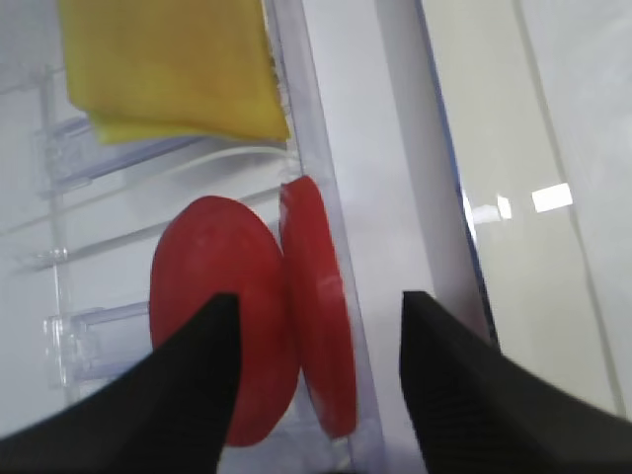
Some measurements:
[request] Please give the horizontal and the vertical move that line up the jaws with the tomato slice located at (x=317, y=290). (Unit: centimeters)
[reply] 0.1 left, 0.3 up
